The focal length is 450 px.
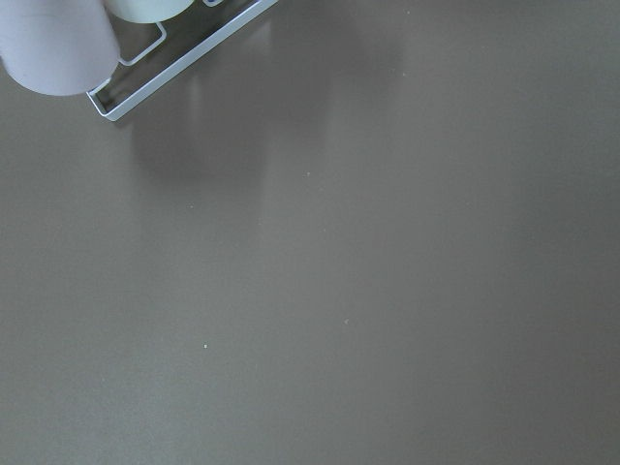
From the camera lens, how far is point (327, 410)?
354 mm

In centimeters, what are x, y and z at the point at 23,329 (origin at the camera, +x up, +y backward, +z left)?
(-8.2, -38.9, 24.8)

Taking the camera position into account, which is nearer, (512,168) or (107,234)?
(512,168)

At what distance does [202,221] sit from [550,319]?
0.929ft

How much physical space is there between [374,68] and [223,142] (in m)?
0.139

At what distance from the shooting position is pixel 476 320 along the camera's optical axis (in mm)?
345

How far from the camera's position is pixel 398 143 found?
1.184 feet

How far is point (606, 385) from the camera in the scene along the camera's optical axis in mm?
331

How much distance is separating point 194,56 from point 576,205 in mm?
330

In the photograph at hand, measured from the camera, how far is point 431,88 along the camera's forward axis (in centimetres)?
36.0

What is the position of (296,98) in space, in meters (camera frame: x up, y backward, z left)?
(0.113, -0.374, 0.011)

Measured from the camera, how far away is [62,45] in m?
0.282

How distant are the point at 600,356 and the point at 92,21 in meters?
0.423

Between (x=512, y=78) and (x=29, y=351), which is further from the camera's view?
(x=29, y=351)

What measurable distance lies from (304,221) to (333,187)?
0.119ft

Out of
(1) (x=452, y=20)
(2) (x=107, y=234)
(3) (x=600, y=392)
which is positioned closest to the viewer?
(3) (x=600, y=392)

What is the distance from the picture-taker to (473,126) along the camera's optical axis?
0.355 m

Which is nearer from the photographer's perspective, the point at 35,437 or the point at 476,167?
the point at 476,167

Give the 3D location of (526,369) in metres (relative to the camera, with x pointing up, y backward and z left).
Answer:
(-0.101, -0.338, -0.162)

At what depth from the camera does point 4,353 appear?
0.390 metres

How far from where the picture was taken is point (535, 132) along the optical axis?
13.72 inches

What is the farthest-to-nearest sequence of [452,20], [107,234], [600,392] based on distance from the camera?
1. [107,234]
2. [452,20]
3. [600,392]

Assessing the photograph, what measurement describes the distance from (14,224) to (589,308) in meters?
0.479
